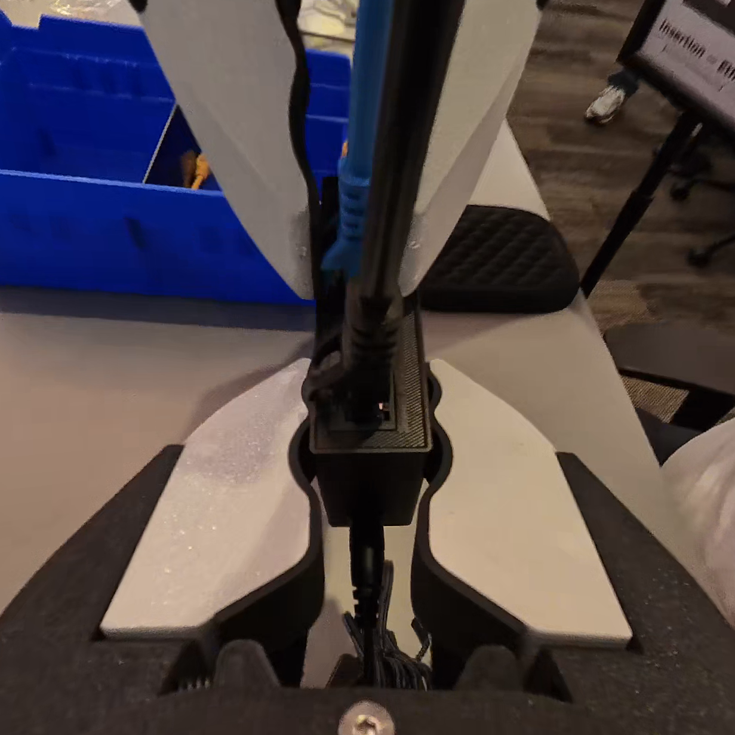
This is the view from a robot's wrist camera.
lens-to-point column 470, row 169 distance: 96 mm
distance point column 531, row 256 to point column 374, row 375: 379 mm
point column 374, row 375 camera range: 87 mm
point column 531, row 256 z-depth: 424 mm
